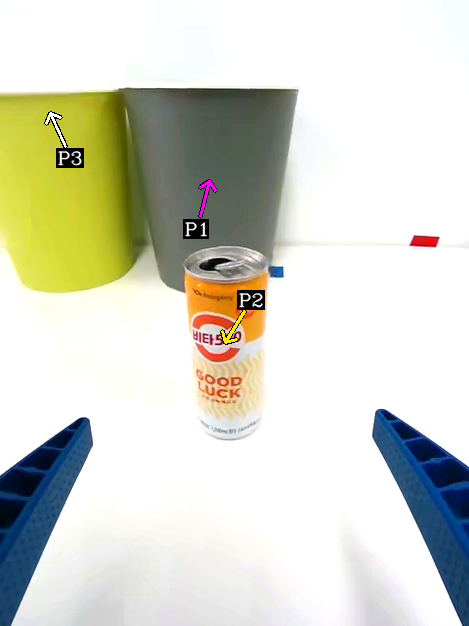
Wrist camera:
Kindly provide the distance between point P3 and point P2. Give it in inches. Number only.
12.5
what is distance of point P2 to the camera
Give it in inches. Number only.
9.3
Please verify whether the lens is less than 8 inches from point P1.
Nope
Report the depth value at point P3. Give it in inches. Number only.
15.0
